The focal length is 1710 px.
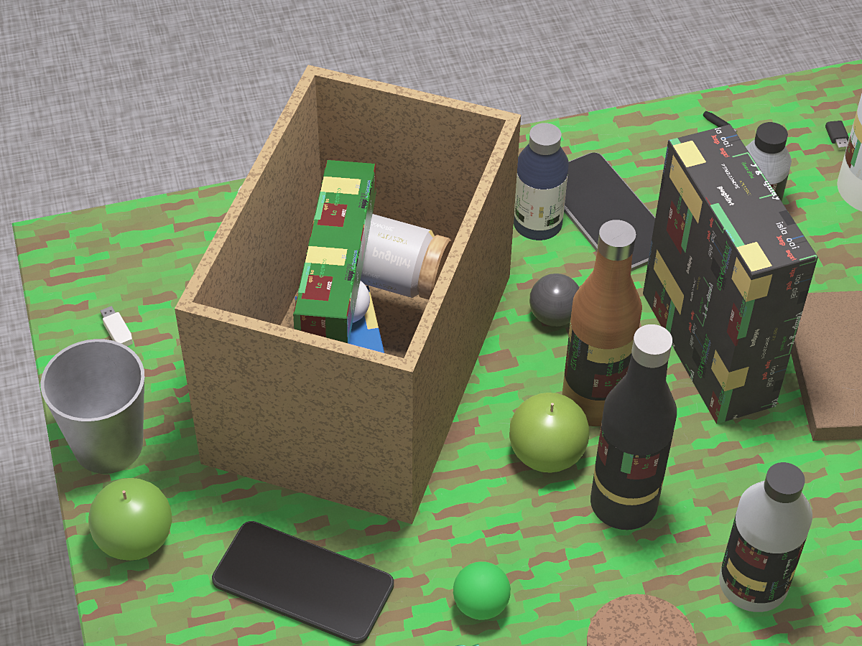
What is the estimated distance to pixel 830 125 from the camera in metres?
1.80

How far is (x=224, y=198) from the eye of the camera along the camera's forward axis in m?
1.74

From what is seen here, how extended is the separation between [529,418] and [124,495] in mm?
353

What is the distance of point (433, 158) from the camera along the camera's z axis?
1.57 meters

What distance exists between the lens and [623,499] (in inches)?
57.46

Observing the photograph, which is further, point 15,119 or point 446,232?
point 15,119

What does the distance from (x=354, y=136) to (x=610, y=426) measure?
38.1 cm

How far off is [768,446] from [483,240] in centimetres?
32.7

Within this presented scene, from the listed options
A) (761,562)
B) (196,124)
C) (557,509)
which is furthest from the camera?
(196,124)

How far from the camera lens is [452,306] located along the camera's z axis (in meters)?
1.42

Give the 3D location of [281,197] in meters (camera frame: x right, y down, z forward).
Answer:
(-0.133, -0.112, 1.533)

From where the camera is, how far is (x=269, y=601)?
4.722 feet

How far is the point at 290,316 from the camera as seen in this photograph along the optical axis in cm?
163.9

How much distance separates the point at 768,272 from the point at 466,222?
0.25m

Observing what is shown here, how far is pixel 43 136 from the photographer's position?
272.0 cm

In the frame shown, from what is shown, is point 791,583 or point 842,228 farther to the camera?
point 842,228

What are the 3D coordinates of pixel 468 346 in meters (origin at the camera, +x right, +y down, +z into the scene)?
(0.034, 0.021, 1.548)
